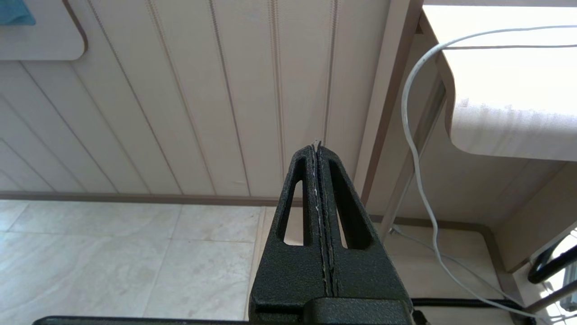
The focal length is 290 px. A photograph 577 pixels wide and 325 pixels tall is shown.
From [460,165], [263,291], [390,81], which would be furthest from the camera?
[460,165]

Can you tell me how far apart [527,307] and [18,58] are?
1393 millimetres

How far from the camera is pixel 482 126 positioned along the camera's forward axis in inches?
10.59

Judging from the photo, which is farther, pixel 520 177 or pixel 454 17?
pixel 520 177

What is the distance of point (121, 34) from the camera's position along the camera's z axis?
589mm

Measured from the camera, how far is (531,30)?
12.94 inches

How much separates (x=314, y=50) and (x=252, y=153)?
338mm

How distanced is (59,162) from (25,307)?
16.00 inches

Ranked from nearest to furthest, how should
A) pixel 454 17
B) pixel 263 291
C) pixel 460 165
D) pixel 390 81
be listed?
pixel 263 291 → pixel 454 17 → pixel 390 81 → pixel 460 165

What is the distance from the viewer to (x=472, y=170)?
0.783m

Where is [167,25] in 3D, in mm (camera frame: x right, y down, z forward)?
(-242, -281, 575)

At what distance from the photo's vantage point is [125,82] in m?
0.669

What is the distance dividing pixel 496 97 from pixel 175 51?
0.582m

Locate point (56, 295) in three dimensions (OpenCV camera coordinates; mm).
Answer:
(-652, 359, 810)

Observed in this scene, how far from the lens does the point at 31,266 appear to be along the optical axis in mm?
869

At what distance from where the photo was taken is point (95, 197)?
0.982 meters

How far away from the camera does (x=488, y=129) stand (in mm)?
269

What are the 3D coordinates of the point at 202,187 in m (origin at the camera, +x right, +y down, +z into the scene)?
(-0.280, 0.064, 0.940)

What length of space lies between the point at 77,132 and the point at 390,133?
82.5 cm

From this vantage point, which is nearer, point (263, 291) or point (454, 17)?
point (263, 291)

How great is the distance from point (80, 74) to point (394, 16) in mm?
672

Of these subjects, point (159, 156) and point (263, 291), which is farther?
point (159, 156)

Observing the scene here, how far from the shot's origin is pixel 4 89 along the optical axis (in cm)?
69.3
